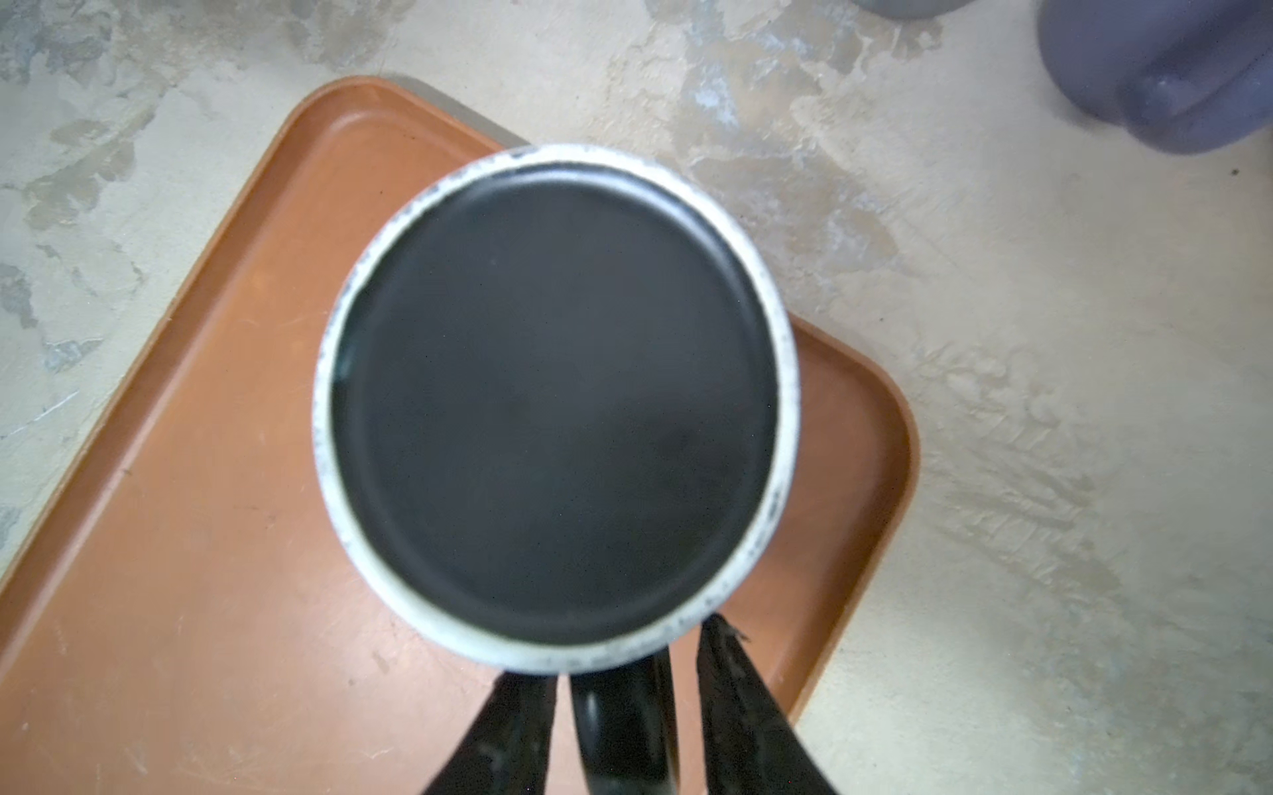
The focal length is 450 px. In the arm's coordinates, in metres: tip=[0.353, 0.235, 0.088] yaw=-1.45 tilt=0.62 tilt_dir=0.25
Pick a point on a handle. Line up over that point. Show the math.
Handle: pixel (625, 705)
Going straight down, the gripper lands at: (624, 647)
Error right in the image: about 0.003 m
Error up in the image: about 0.000 m
Image right, in the arm's axes = (cos(yaw), sin(yaw)) = (cos(-1.45), sin(-1.45)) = (0.121, -0.993)
Image up, in the arm's axes = (-sin(yaw), cos(yaw)) = (0.993, 0.121)
Move = error right * image right + error up * image up = 0.003 * (0.121, -0.993) + 0.000 * (0.993, 0.121) = (0.000, -0.003) m
Target = tip + move = (0.353, 0.235) + (0.000, -0.003) = (0.353, 0.232) m
Distance to move = sqrt(0.000^2 + (-0.003)^2) = 0.003 m
Lined up before moving (within 0.02 m)? 0.003 < 0.02, so yes
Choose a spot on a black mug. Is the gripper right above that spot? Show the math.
Black mug: pixel (559, 329)
Going straight down, the gripper lands at: (624, 647)
Error right in the image: about -0.008 m
Error up in the image: about 0.056 m
Image right, in the arm's axes = (cos(yaw), sin(yaw)) = (cos(-1.45), sin(-1.45)) = (0.121, -0.993)
Image up, in the arm's axes = (-sin(yaw), cos(yaw)) = (0.993, 0.121)
Move = error right * image right + error up * image up = -0.008 * (0.121, -0.993) + 0.056 * (0.993, 0.121) = (0.055, 0.015) m
Target = tip + move = (0.353, 0.235) + (0.055, 0.015) = (0.408, 0.250) m
Distance to move = sqrt(0.055^2 + 0.015^2) = 0.057 m
Lined up (within 0.02 m)? 0.057 >= 0.02, so no
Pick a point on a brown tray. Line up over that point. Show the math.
Brown tray: pixel (209, 660)
Going straight down, the gripper lands at: (624, 647)
Error right in the image: about -0.167 m
Error up in the image: about -0.035 m
Image right, in the arm's axes = (cos(yaw), sin(yaw)) = (cos(-1.45), sin(-1.45)) = (0.121, -0.993)
Image up, in the arm's axes = (-sin(yaw), cos(yaw)) = (0.993, 0.121)
Move = error right * image right + error up * image up = -0.167 * (0.121, -0.993) + (-0.035) * (0.993, 0.121) = (-0.055, 0.162) m
Target = tip + move = (0.353, 0.235) + (-0.055, 0.162) = (0.298, 0.397) m
Distance to move = sqrt((-0.055)^2 + 0.162^2) = 0.171 m
Lined up before moving (within 0.02 m)? 0.171 >= 0.02, so no
